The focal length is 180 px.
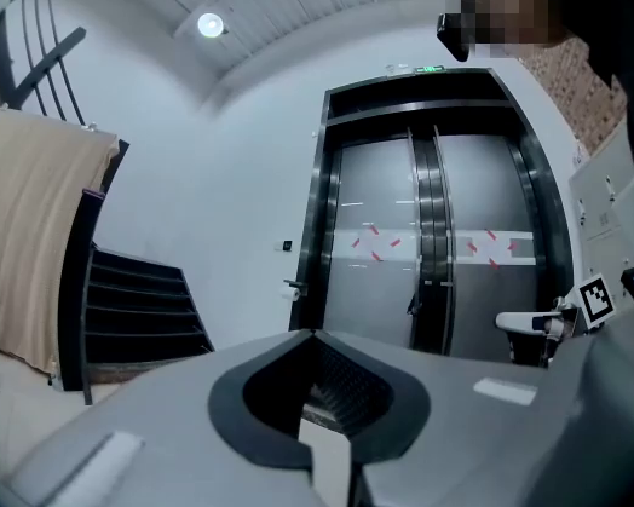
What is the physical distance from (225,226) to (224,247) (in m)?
0.26

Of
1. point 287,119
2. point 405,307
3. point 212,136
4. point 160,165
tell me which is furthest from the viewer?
point 212,136

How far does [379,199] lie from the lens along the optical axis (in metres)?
1.46

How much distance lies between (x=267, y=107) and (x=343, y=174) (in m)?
1.94

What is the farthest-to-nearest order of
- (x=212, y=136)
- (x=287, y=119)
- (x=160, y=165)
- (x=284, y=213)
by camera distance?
(x=212, y=136), (x=160, y=165), (x=287, y=119), (x=284, y=213)

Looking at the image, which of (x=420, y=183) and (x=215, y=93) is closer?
(x=420, y=183)

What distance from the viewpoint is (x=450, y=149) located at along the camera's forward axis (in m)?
1.24

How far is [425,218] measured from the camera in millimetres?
1263

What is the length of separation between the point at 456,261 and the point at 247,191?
2.13 m

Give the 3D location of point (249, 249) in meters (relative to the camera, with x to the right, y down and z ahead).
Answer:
(-0.662, -0.031, 1.734)

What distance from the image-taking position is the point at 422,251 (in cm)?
123.3

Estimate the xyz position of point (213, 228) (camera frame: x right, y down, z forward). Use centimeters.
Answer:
(-130.4, -30.8, 209.4)

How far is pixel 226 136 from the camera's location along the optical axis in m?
2.60

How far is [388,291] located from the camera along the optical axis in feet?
4.26

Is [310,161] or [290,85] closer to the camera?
[310,161]

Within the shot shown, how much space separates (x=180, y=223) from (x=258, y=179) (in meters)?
1.74

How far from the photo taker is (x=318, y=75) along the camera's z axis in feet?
6.62

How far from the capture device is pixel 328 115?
164.4cm

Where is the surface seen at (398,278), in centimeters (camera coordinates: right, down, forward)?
(59.9, 19.2, 128.6)

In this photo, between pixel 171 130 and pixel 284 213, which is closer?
pixel 284 213

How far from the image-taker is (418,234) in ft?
4.17

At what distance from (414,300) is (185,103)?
521.8 cm

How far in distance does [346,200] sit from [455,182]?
0.93m
